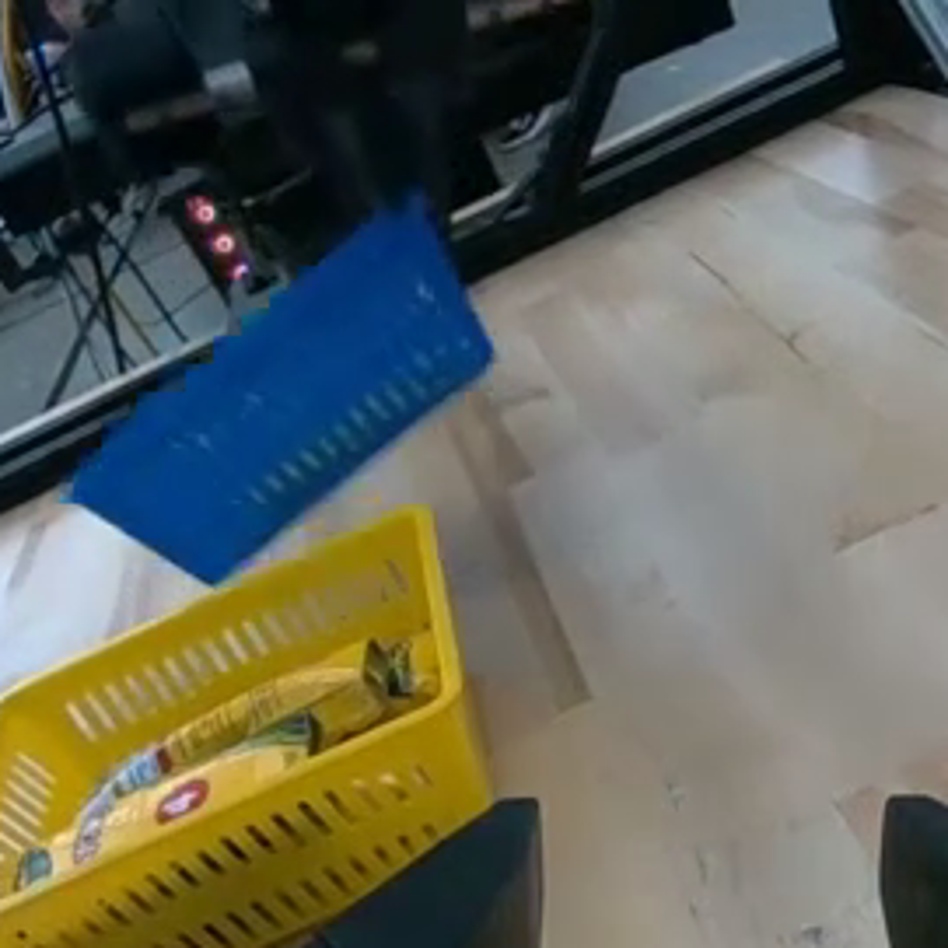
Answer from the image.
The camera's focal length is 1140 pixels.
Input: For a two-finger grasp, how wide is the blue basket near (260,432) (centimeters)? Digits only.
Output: 5.6
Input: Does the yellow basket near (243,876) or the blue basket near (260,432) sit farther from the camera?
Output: blue basket
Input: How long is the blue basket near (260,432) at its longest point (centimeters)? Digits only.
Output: 13.5
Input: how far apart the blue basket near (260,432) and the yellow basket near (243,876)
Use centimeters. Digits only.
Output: 15.0
